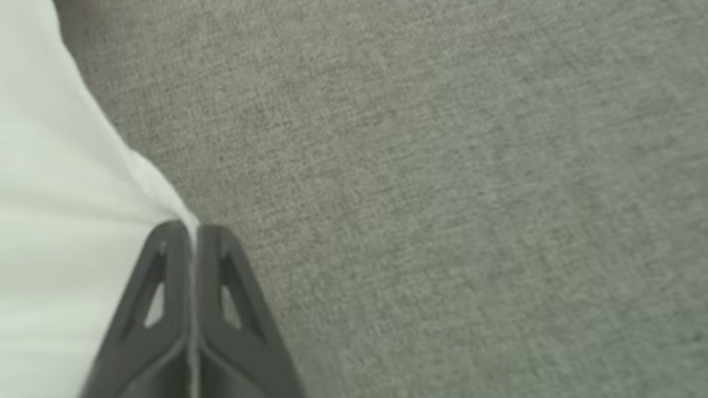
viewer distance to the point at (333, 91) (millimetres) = 147
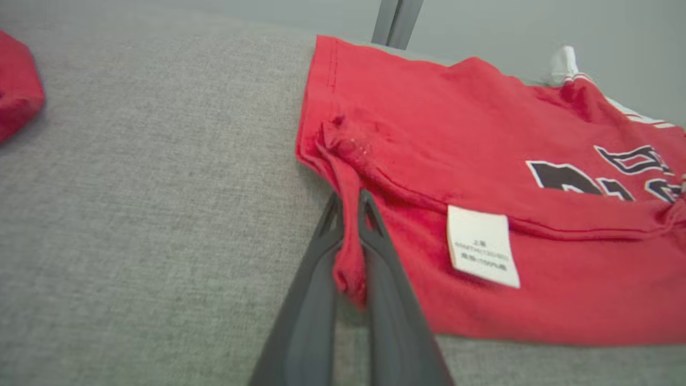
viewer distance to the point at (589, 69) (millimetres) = 584
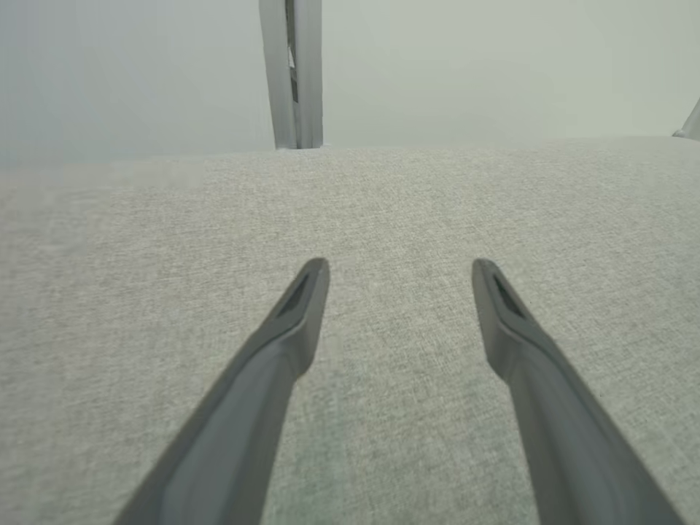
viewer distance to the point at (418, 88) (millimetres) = 568
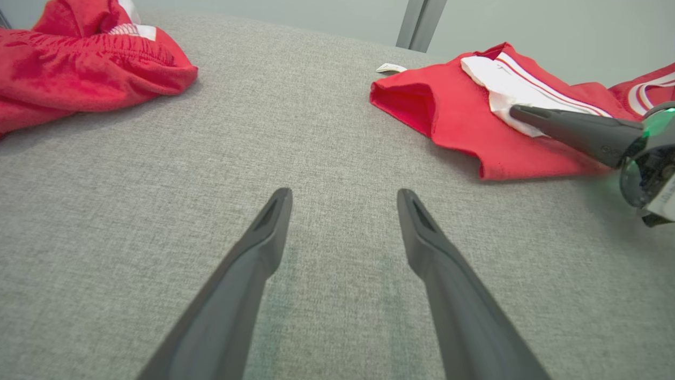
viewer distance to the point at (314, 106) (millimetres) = 199
